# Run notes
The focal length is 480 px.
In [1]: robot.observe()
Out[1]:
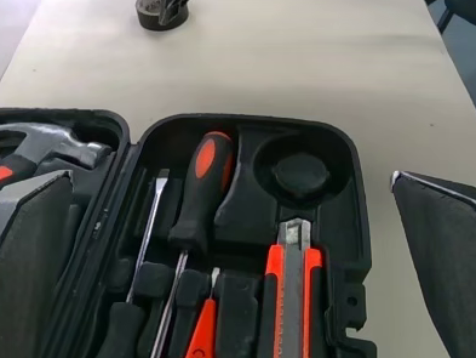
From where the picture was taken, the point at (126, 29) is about 46 centimetres away.
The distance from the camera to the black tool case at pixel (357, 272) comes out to 24 centimetres.
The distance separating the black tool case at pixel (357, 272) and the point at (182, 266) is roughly 9 centimetres.
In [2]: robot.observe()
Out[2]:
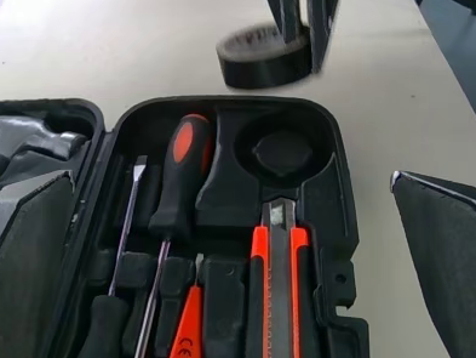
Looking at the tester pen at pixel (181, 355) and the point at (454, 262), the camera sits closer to the point at (454, 262).
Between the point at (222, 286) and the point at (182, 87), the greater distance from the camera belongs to the point at (182, 87).
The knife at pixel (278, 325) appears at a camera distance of 21 centimetres.
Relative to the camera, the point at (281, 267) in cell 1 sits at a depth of 25 centimetres.
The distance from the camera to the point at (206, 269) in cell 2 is 24 centimetres.
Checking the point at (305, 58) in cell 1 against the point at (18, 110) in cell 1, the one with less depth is the point at (18, 110) in cell 1.
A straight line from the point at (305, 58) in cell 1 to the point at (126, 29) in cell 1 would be 18 centimetres long.
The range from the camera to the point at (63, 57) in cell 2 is 41 centimetres.
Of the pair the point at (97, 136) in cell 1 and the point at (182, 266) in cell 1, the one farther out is the point at (97, 136) in cell 1.
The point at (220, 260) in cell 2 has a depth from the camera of 24 centimetres.
